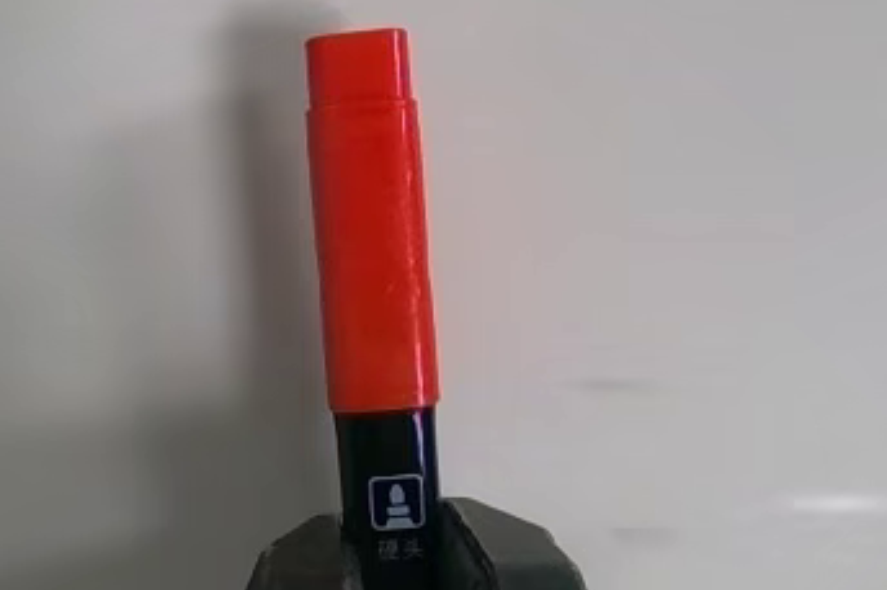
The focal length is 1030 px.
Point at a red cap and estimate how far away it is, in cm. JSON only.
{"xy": [375, 215], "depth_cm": 9.3}
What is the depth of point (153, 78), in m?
0.105
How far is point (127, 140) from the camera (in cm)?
10.6
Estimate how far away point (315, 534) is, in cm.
9.5
